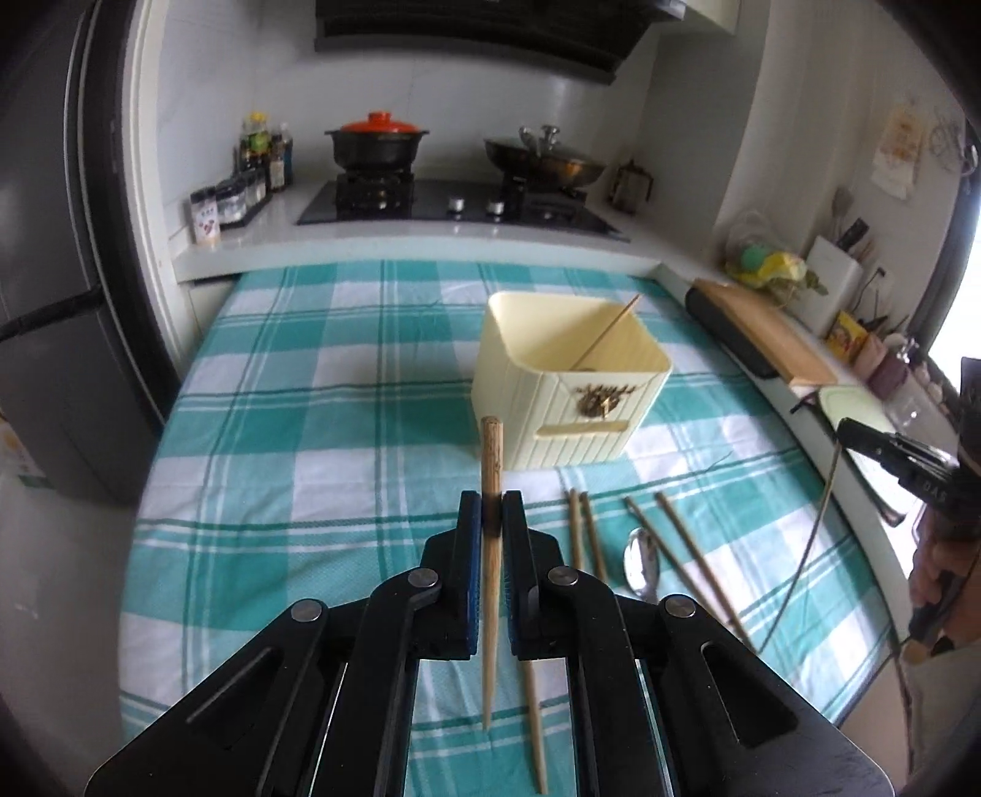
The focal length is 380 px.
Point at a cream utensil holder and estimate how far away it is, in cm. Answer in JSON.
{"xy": [560, 416], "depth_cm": 32.1}
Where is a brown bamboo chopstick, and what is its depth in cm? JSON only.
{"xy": [492, 430], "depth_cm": 13.9}
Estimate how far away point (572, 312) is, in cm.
39.4
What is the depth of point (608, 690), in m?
0.042
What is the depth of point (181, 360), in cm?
58.3
